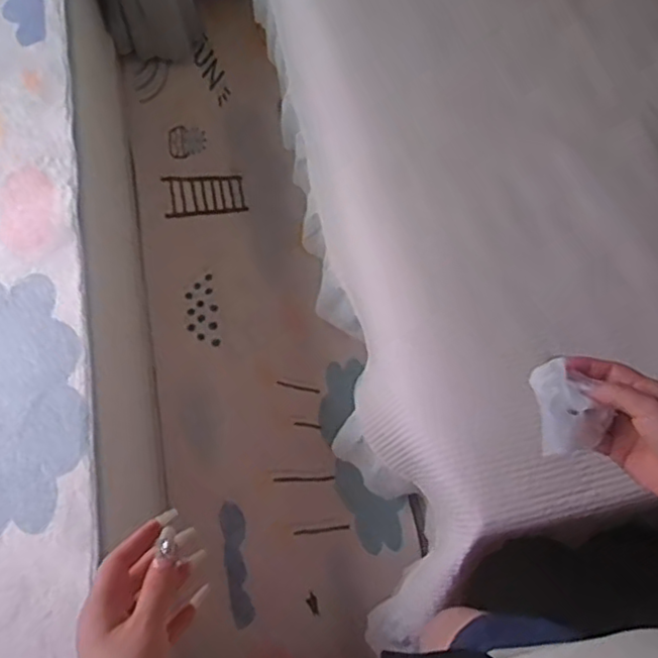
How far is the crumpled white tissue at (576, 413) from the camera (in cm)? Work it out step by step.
Opposite edges: (561, 357), (579, 451)
Physical span ≈ 7.9 cm
Span in pixels = √((579 − 561)² + (451 − 357)²) = 96 px
Focal length ≈ 670 px
Depth = focal length × physical span ÷ span in pixels = 670 × 7.9 ÷ 96 = 55.1 cm
